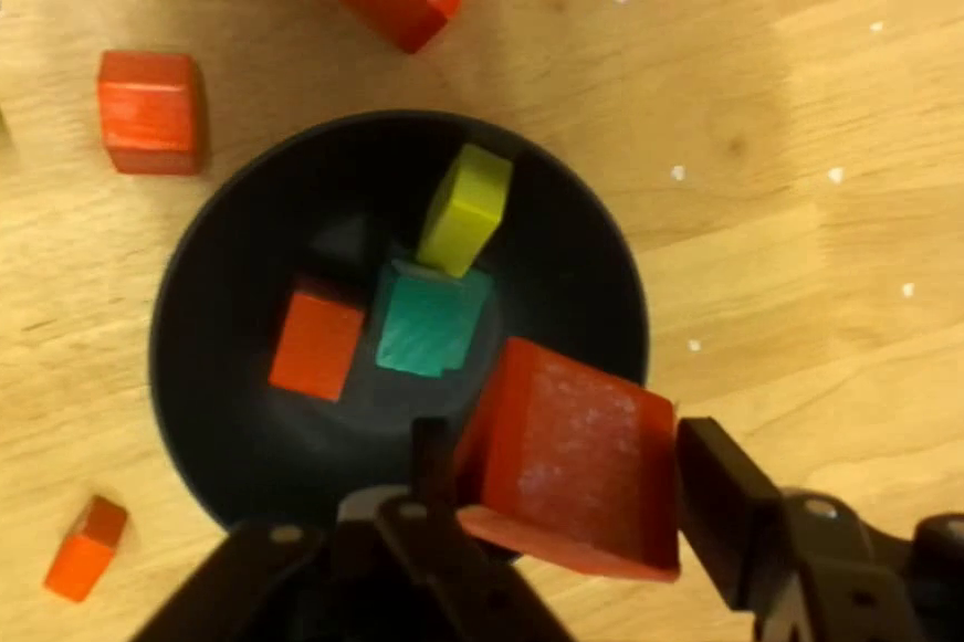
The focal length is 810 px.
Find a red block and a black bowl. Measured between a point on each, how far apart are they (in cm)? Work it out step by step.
Red block: at (566, 465), depth: about 15.8 cm
Black bowl: at (316, 213), depth: about 30.5 cm
Gap in the image plane: about 10.8 cm
Depth gap = 30.5 - 15.8 = 14.7 cm
Straight-line distance = sqrt(gap in the image plane^2 + depth gap^2) = sqrt(10.8^2 + 14.7^2) = 18.2 cm
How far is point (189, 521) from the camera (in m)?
0.350
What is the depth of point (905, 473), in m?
0.411
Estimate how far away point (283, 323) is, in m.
0.292
